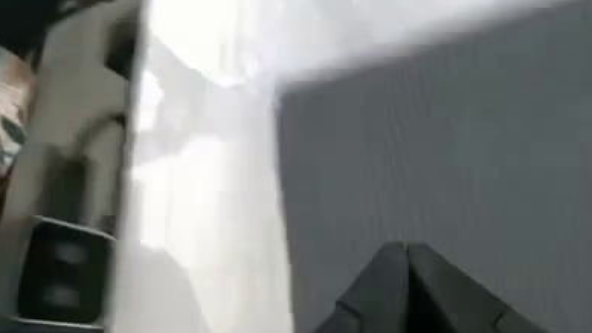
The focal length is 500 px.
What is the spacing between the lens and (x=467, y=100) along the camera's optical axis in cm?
17.7

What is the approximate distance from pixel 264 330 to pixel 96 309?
0.083 m

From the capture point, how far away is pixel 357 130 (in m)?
0.197

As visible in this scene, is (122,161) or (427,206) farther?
(122,161)

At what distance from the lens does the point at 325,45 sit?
8.81 inches

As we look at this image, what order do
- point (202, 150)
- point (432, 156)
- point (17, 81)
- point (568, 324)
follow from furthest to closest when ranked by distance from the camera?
point (17, 81)
point (202, 150)
point (432, 156)
point (568, 324)

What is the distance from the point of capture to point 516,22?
179 mm

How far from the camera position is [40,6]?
6.839 ft

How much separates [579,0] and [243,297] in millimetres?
169

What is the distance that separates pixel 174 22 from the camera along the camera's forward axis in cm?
28.5

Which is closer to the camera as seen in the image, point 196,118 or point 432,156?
point 432,156

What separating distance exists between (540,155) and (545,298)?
47 millimetres

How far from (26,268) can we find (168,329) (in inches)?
2.37

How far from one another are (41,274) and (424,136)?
16.3 cm

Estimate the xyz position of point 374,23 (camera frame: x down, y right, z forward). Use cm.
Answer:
(-6.2, 3.5, 21.4)

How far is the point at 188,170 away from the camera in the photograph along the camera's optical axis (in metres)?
0.237

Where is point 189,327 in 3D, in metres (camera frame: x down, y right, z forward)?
(0.065, -0.042, 0.204)

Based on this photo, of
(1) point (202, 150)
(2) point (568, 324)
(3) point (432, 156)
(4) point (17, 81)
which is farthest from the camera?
(4) point (17, 81)

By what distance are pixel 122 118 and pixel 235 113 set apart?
0.086m

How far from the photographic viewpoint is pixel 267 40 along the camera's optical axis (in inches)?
9.60

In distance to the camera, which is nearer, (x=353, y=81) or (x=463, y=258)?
(x=463, y=258)

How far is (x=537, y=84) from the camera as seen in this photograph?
16.5 cm

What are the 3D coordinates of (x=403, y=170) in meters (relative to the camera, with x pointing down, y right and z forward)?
(0.001, 0.040, 0.180)
